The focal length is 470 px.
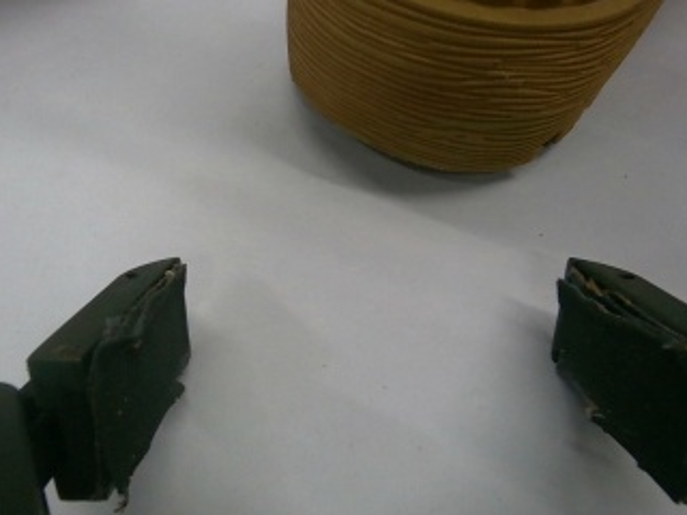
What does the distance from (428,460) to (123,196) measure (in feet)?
0.322

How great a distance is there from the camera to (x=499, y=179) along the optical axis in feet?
0.416

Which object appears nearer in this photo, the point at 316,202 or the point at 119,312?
the point at 119,312

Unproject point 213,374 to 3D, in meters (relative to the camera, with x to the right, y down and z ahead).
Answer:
(-0.028, 0.025, 0.100)

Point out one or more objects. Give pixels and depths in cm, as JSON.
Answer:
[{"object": "tan suede boot", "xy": [460, 74], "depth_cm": 9.5}]

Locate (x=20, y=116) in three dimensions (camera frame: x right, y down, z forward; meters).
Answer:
(-0.096, -0.042, 0.134)

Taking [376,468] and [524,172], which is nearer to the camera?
[376,468]

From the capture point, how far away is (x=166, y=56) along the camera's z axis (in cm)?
14.8

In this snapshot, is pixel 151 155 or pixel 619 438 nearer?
pixel 619 438

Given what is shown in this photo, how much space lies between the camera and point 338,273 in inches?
4.41

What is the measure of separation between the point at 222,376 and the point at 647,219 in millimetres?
112

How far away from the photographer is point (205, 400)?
0.097m

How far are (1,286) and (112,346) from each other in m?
0.068

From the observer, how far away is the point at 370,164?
0.421 feet

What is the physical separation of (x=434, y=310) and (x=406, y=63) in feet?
0.178

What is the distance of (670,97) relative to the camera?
14.3 cm

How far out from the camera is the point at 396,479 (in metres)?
0.091

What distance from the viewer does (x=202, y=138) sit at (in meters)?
0.131
